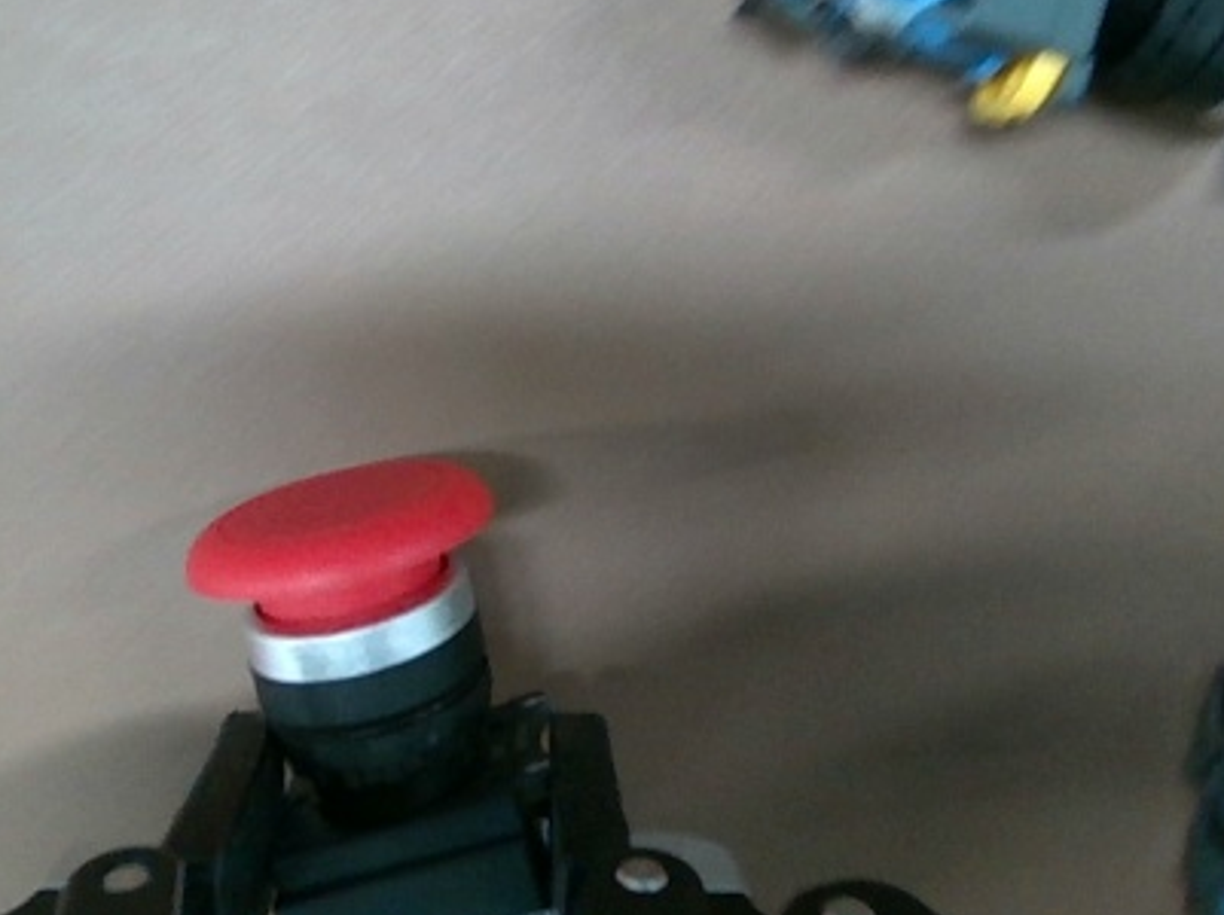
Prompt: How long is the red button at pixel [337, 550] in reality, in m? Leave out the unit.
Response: 0.037

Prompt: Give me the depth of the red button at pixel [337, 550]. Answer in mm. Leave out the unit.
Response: 139

